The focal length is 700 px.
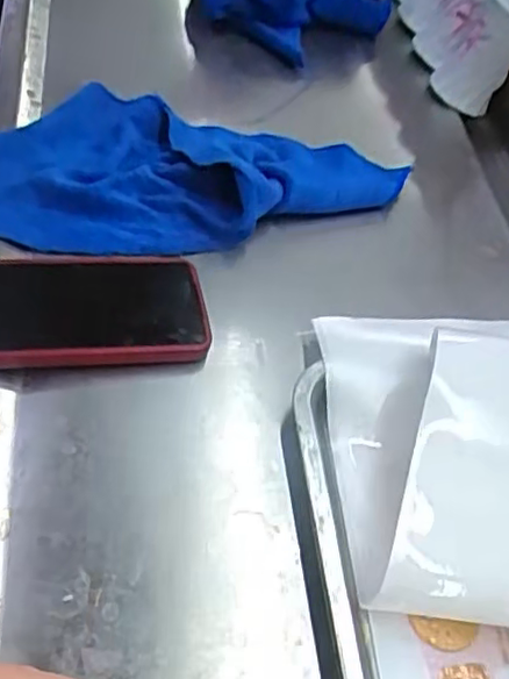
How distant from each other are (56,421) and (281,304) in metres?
0.184

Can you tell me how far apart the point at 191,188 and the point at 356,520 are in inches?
10.84

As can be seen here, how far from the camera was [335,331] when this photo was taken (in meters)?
0.471

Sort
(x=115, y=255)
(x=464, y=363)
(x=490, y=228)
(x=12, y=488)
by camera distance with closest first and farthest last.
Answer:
(x=12, y=488), (x=464, y=363), (x=115, y=255), (x=490, y=228)

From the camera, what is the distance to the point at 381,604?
35.0 cm

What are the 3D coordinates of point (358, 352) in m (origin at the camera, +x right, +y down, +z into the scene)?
(0.064, 0.011, 0.456)

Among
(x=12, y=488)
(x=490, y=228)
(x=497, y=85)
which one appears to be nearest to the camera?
(x=12, y=488)

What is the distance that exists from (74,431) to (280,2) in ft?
1.759

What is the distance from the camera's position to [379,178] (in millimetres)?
608

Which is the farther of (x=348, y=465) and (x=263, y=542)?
(x=348, y=465)

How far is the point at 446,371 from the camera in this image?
40.6 centimetres

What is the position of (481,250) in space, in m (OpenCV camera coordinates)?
(0.169, -0.063, 0.571)

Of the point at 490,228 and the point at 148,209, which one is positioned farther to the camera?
the point at 490,228

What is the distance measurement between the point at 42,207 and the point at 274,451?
0.247 metres

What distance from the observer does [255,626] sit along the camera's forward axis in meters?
0.339

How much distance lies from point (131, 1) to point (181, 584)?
2.677 ft

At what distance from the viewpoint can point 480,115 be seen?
0.747m

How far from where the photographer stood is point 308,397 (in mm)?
428

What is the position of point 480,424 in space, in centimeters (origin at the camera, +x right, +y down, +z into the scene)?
(12.3, 4.9, 39.9)

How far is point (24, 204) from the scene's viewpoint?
0.507m

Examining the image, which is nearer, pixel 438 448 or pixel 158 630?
pixel 158 630

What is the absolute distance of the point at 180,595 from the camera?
0.340m

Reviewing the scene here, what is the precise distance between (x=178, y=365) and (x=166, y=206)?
14.3 centimetres
